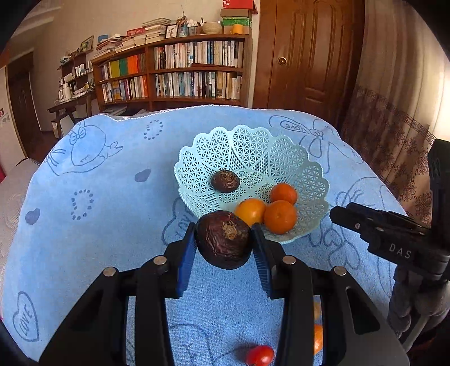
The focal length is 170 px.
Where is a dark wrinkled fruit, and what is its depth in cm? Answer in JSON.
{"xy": [222, 235], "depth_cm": 10.2}
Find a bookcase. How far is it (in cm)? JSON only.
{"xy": [141, 88], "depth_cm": 130.6}
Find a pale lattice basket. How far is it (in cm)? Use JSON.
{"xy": [263, 160], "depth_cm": 30.3}
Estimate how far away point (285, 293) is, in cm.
6.3
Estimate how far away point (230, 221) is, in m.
0.110
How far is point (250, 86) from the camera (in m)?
1.254
